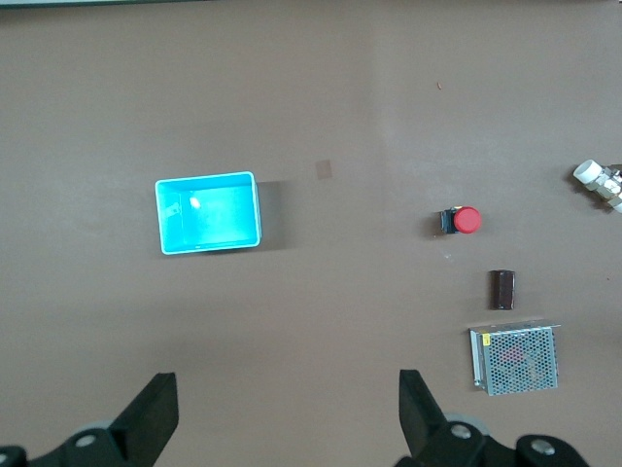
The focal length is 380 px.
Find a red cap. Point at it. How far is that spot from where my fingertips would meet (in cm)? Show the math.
Where the fingertips would meet: at (290, 380), depth ~ 16.4 cm
Red cap: at (467, 218), depth ~ 54.2 cm
Forward = object depth - fingertip depth = 54.2 - 16.4 = 37.8 cm
Right of the fingertips ~ 23.2 cm
Down from the fingertips ~ -9.0 cm
Distance = sqrt(forward**2 + right**2 + down**2) = sqrt(37.8**2 + 23.2**2 + (-9.0)**2) = 45.3 cm
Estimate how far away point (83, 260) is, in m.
0.615
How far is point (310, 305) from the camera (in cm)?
61.6
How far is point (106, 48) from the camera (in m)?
0.607
